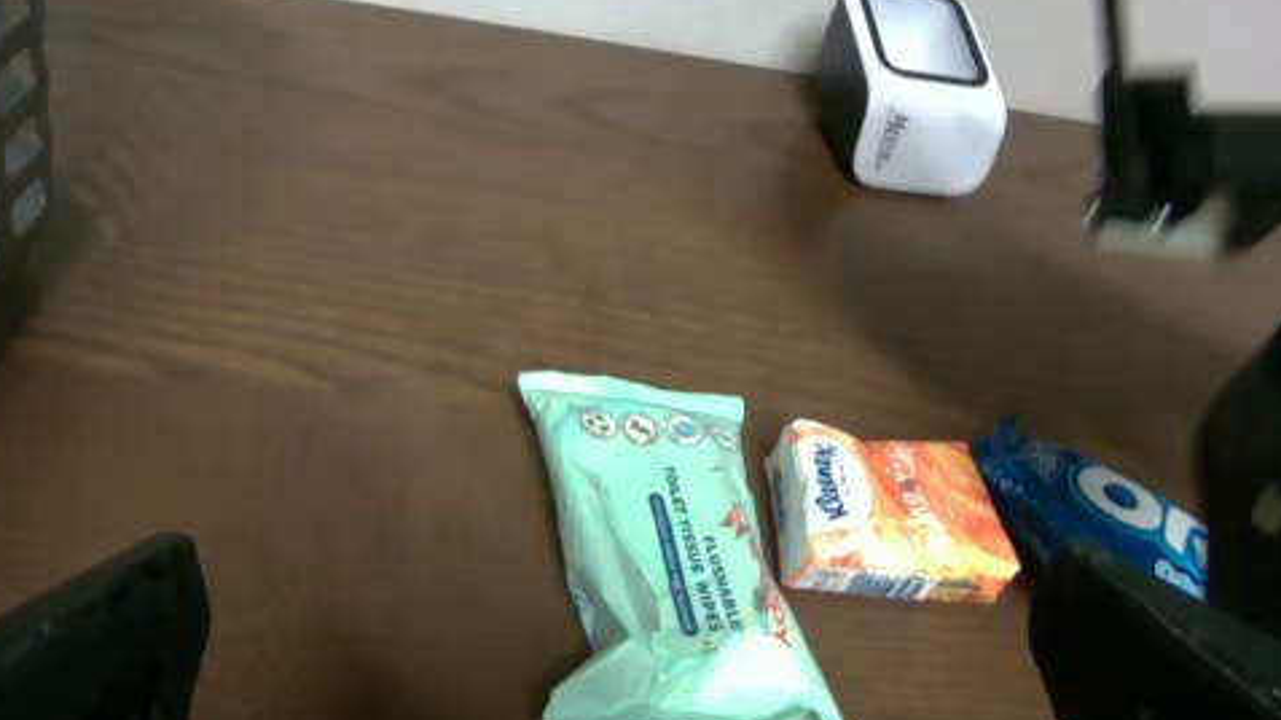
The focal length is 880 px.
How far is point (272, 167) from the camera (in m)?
0.41
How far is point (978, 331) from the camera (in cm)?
42.0
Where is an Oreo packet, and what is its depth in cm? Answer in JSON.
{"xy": [1070, 501], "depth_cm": 30.3}
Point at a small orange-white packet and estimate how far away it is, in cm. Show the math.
Pixel: (890, 530)
Edge pixels: (775, 501), (999, 526)
Span in pixels = sqrt((999 - 775)^2 + (526 - 501)^2) = 225 px
True span ≈ 7.3 cm
Distance from the camera = focal length * true span / span in pixels = 880 * 7.3 / 225 = 28.6 cm
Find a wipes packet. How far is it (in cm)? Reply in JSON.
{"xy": [699, 667], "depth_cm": 23.0}
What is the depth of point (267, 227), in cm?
37.6
